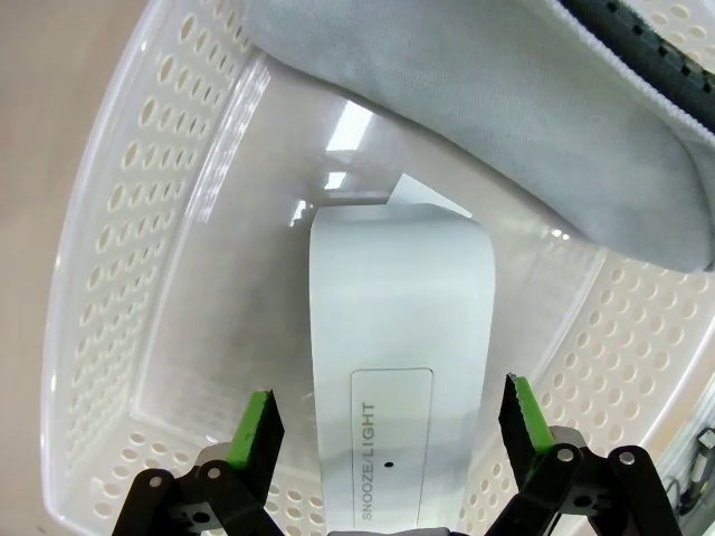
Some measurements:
Need the closer of point column 308, row 421 and point column 435, row 22 to the camera.
Answer: Point column 435, row 22 is in front.
Point column 435, row 22 is how far from point column 223, row 457, in centimeters?
Answer: It's about 13.2cm.
Give the depth of point column 181, row 385 relative to the camera. [centimeters]
Answer: Depth: 17.5cm.
How far does point column 494, row 65 lie from the point of view of this shot, in centimeters?
Answer: That's 9.3cm.
Estimate the distance between the camera and point column 465, row 252. [centimeters]
Answer: It's 11.0cm away.
What is the true 3D distance from point column 494, row 65 to point column 465, row 252, in centimeters?
Answer: Around 5.2cm.
